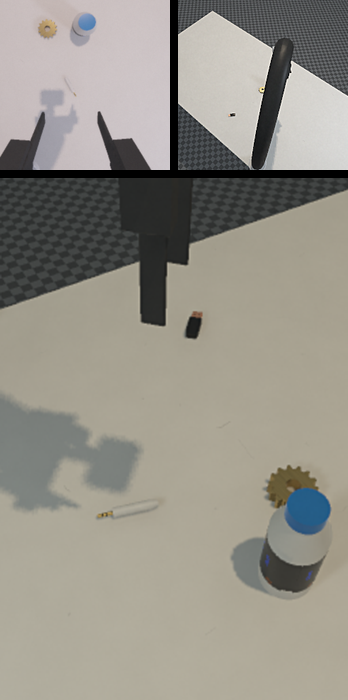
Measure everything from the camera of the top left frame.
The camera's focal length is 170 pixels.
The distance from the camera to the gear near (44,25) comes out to 35.5 cm.
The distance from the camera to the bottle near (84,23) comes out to 27.3 cm.
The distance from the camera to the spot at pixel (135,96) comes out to 44.2 cm.
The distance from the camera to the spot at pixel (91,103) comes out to 43.3 cm.
